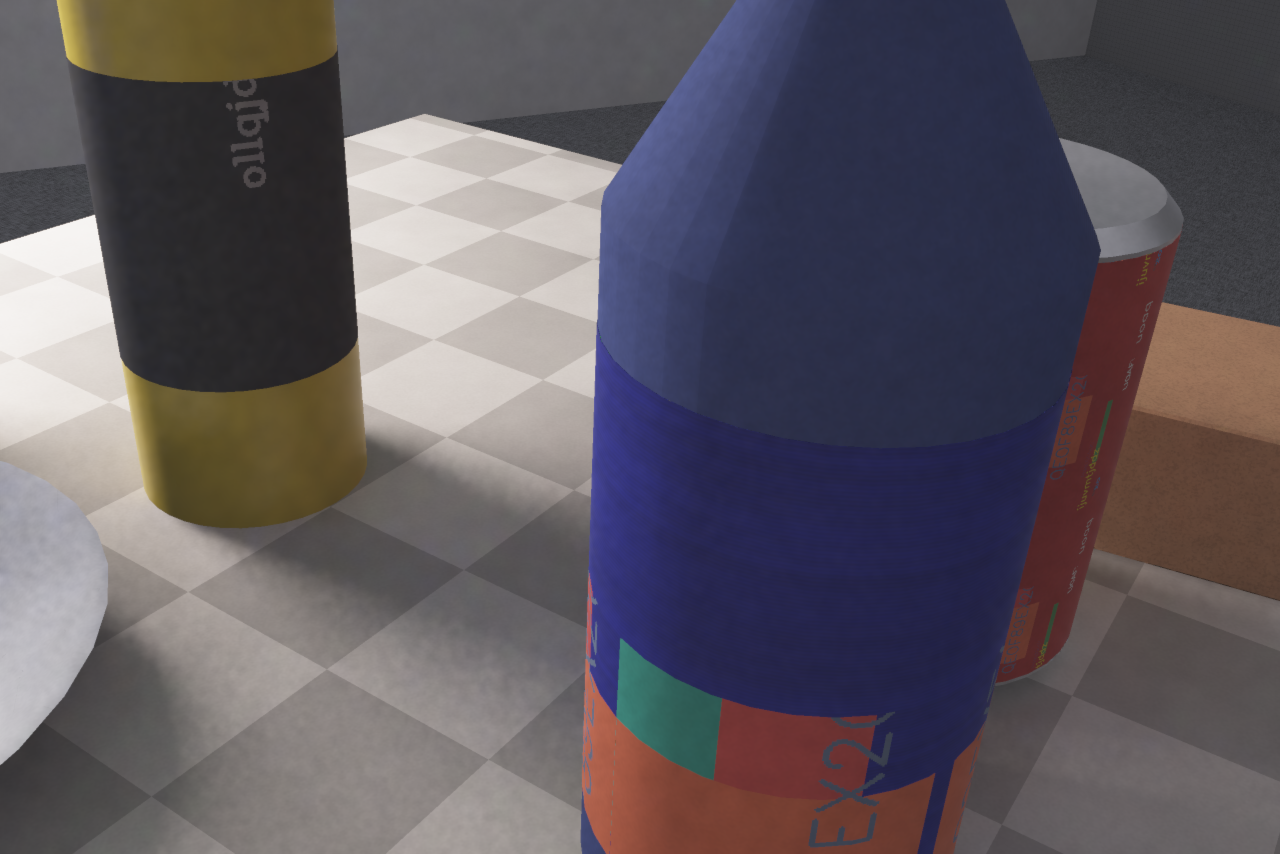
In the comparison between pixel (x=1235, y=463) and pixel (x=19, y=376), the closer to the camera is pixel (x=1235, y=463).
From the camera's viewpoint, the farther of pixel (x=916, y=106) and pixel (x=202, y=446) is pixel (x=202, y=446).
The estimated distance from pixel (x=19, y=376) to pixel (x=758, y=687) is 30.1 centimetres.
